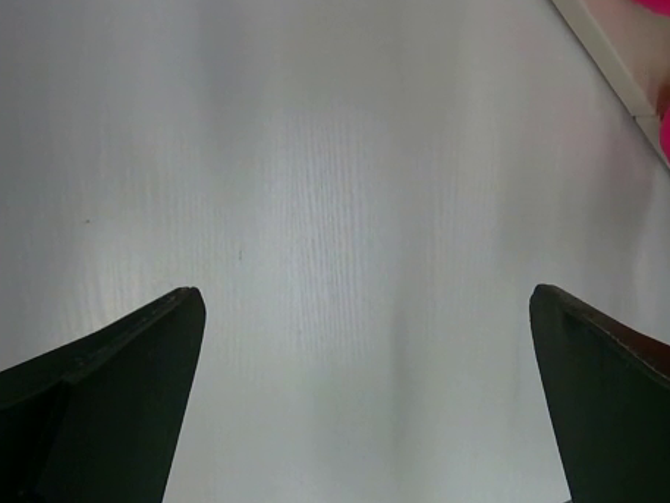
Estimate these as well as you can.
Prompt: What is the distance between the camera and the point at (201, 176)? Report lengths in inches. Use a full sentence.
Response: Looking through the camera, the point at (201, 176) is about 12.8 inches away.

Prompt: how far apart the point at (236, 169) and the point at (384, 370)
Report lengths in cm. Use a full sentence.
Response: As the crow flies, the point at (236, 169) to the point at (384, 370) is 17.8 centimetres.

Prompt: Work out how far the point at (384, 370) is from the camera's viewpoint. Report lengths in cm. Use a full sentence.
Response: From the lens, the point at (384, 370) is about 40.8 centimetres away.

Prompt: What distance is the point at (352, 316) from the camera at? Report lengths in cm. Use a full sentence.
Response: The distance from the camera to the point at (352, 316) is 38.7 centimetres.

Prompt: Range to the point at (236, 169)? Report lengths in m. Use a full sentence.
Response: From the lens, the point at (236, 169) is about 0.332 metres away.

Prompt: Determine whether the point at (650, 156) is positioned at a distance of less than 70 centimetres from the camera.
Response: yes

